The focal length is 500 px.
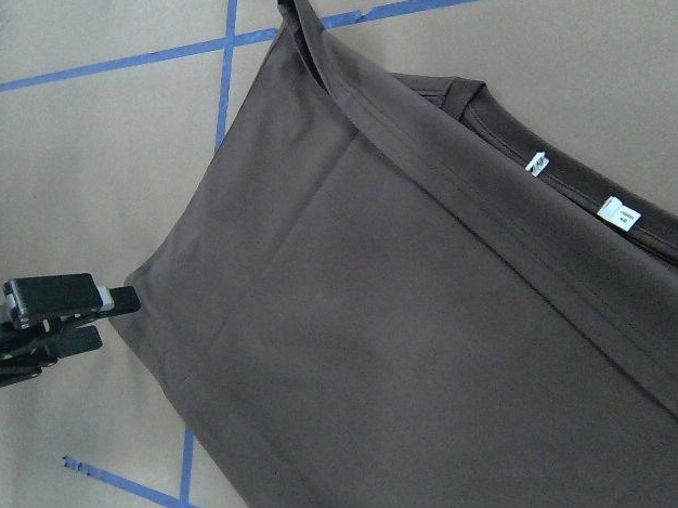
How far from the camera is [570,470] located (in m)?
0.284

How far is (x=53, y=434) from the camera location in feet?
1.683

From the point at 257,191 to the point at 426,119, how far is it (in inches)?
5.77

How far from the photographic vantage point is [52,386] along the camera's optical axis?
1.700 ft

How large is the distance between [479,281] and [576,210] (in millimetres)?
71

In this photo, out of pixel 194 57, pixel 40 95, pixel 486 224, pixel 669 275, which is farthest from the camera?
pixel 40 95

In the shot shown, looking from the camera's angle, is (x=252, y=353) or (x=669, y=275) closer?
(x=669, y=275)

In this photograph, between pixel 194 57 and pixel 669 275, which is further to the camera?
pixel 194 57

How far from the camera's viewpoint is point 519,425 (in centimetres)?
29.9

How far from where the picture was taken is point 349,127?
0.368 metres

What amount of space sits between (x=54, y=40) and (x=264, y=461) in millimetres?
508

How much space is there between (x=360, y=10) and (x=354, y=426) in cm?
30.3

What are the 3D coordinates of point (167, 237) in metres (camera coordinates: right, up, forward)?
(-0.153, 0.015, 0.449)

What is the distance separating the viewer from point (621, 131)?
285mm

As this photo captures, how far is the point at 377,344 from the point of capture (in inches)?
13.63

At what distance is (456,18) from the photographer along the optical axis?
33.8 centimetres

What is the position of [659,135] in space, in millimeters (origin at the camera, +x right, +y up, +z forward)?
(178, 66, 276)

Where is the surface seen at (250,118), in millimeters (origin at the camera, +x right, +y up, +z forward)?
(-73, 112, 414)

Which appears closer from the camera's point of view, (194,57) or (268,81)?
(268,81)

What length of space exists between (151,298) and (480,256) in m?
0.293

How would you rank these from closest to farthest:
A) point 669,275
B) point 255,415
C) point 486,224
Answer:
point 669,275 < point 486,224 < point 255,415

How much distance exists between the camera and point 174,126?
0.457m

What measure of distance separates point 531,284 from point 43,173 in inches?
20.23
